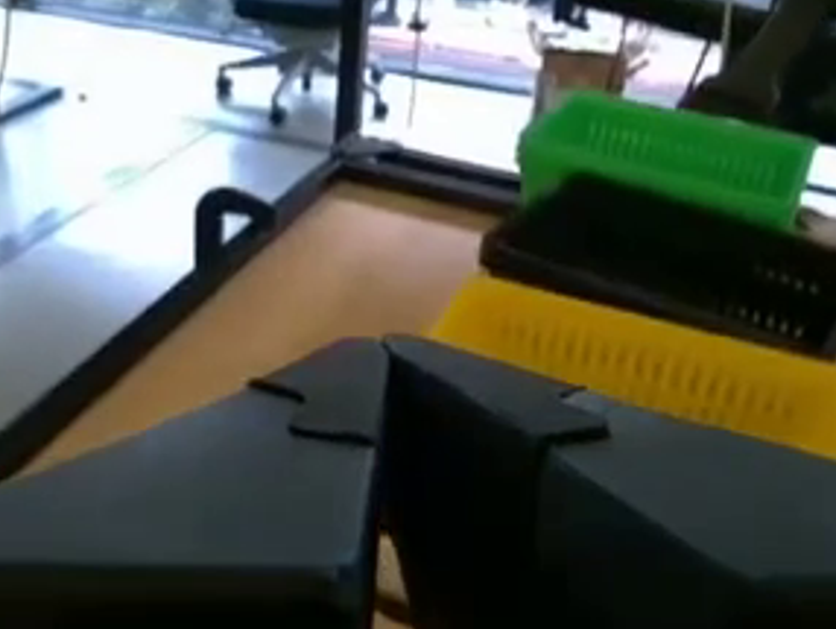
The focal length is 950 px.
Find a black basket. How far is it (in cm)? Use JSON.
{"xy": [621, 247], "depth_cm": 53.3}
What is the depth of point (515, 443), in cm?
6.8
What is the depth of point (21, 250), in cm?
263.5
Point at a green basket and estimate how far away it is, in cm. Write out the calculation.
Pixel: (711, 162)
Edges: (522, 143), (804, 172)
Span in pixels = sqrt((804 - 522)^2 + (172 - 143)^2) = 283 px
True span: about 15.7 cm
Distance = focal length * true span / span in pixels = 950 * 15.7 / 283 = 52.7 cm
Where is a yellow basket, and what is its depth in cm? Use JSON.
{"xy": [700, 378], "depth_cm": 37.9}
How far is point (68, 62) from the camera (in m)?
3.94
